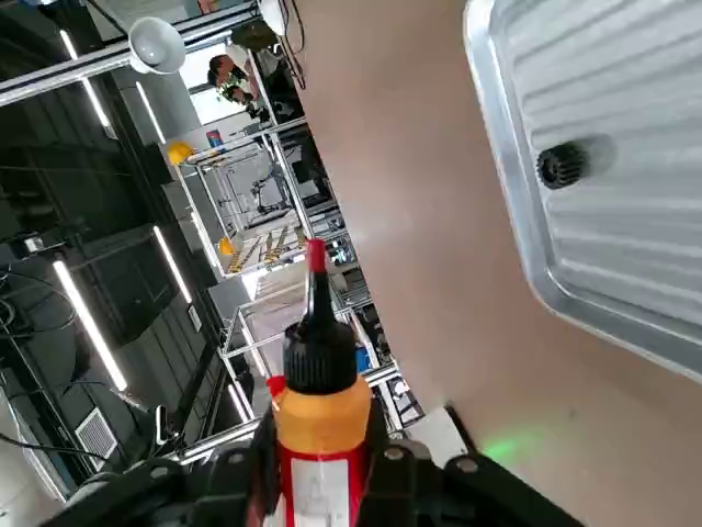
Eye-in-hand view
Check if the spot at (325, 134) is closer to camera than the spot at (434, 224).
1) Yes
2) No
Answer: 2)
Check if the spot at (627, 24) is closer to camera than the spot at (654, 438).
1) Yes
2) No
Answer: 1)
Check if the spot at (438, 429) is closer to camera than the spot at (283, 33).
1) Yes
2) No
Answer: 1)
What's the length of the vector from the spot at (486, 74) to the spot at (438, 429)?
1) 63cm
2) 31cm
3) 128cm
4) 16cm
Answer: 1)
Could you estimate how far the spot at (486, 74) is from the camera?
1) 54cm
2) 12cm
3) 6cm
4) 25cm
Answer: 4)
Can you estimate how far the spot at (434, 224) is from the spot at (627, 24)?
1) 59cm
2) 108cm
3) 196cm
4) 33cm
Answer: 4)
